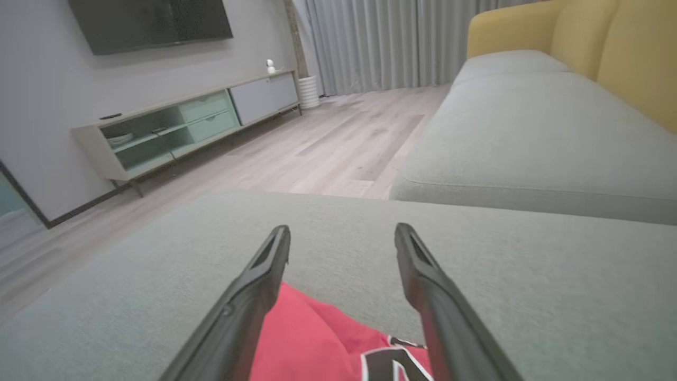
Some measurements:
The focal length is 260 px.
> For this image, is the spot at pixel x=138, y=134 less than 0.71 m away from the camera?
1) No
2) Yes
1
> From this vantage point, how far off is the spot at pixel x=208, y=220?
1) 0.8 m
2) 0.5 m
2
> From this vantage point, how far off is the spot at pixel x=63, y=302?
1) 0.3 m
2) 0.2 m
1
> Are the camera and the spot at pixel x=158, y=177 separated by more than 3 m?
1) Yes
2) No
2
